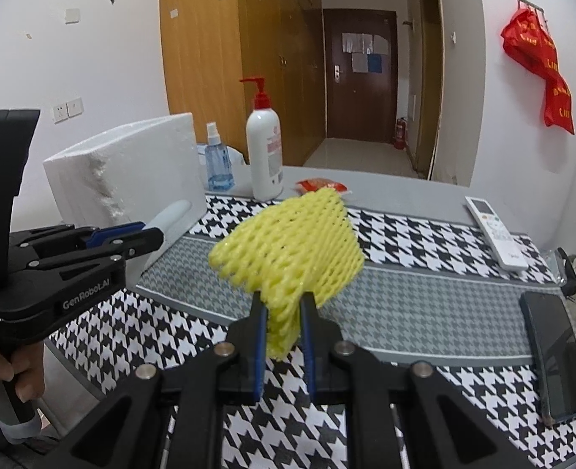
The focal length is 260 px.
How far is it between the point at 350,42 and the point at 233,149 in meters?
2.79

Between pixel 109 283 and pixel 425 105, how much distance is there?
2.82 metres

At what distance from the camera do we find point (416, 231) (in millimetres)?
330

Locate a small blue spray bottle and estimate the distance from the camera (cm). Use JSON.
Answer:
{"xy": [217, 164], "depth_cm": 44.2}

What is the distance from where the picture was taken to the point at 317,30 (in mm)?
2569

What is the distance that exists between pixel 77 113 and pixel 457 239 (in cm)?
149.5

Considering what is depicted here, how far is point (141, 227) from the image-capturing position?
0.19 meters

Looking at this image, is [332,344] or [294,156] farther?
[294,156]

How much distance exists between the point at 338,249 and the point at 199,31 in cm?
163.5

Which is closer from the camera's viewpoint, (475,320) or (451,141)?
(475,320)

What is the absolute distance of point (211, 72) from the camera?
126.0cm

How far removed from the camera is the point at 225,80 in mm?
1270

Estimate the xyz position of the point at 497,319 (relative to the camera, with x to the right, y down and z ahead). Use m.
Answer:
(0.216, 0.088, 0.191)

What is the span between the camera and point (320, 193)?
179 mm

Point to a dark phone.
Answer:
(553,350)

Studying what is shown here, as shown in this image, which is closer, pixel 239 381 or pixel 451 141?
pixel 239 381

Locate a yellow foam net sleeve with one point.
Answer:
(295,249)

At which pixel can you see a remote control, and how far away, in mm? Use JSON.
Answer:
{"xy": [494, 232], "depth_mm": 283}

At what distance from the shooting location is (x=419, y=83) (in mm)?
2232

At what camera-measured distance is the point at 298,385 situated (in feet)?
0.56

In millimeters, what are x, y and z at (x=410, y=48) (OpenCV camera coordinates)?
(1611, -2406, 2449)
